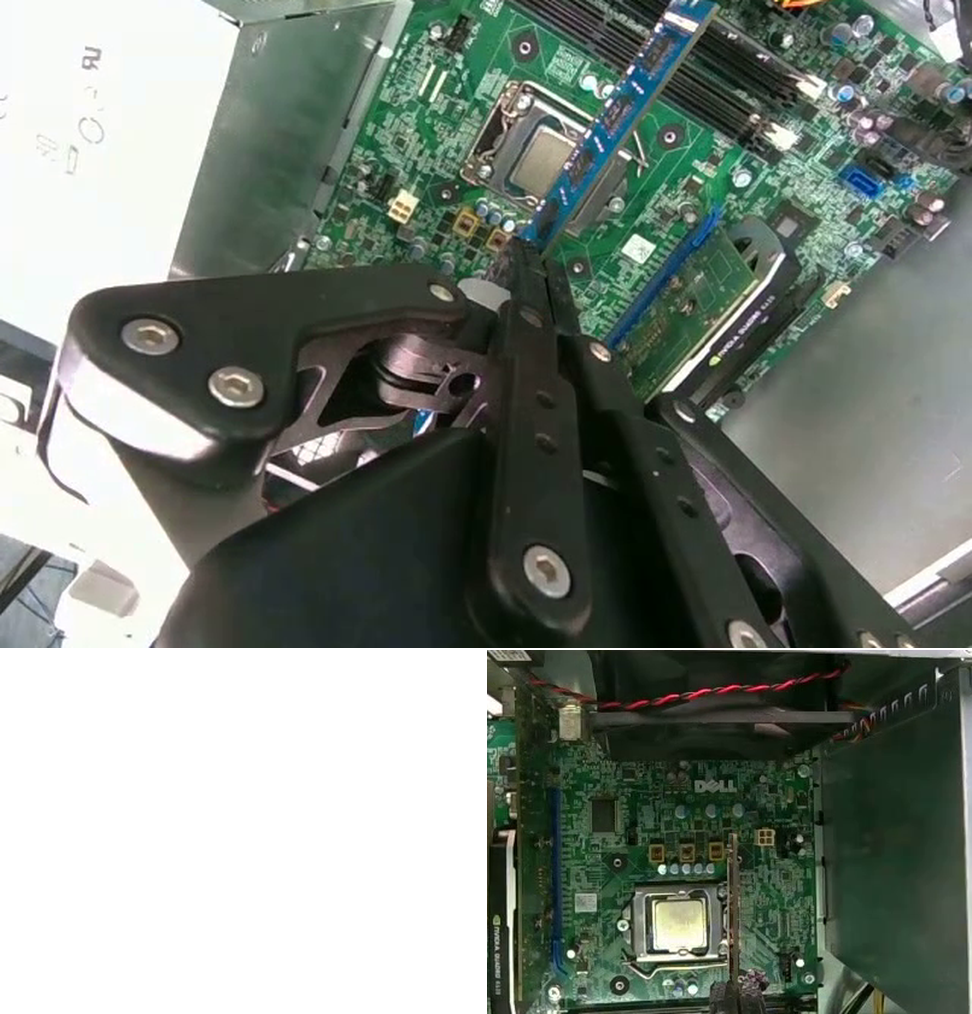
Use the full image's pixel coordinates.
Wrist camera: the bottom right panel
**Distance from camera to the processor at 681,922: does it exceed 0.61 metres? True or false?**
False

**What's the spatial distance between the processor at 681,922 and the spot at 837,677?**
Around 0.181 metres

**Can you tell if the spot at 616,974 is more than 0.1 metres away from the camera? True or false?**
True

**Tell me how far into the scene the spot at 939,938 sits, measured from the camera.**
Around 0.189 metres

**From where the camera is, is the spot at 533,1013 the more distant one compared to the spot at 946,927? True or false?**
True

**depth of the spot at 703,870**
Around 0.300 metres

**what depth is the spot at 837,677 at**
Around 0.164 metres

